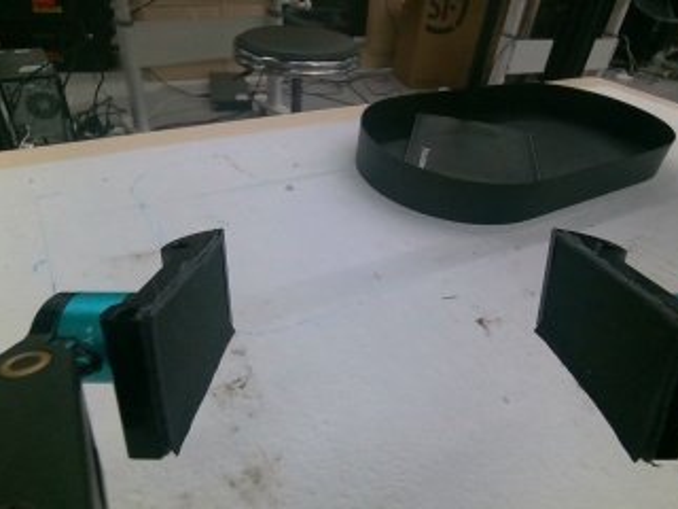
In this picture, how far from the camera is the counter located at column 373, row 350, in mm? 205 mm
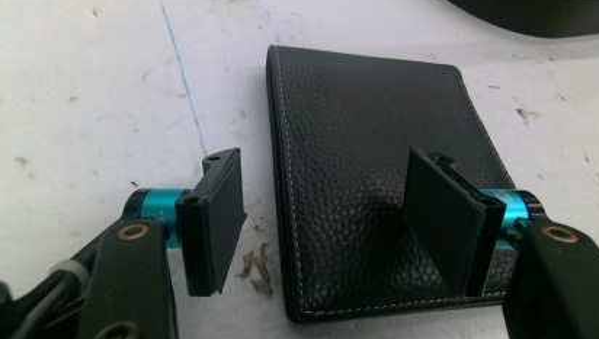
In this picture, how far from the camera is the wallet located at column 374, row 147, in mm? 117 mm
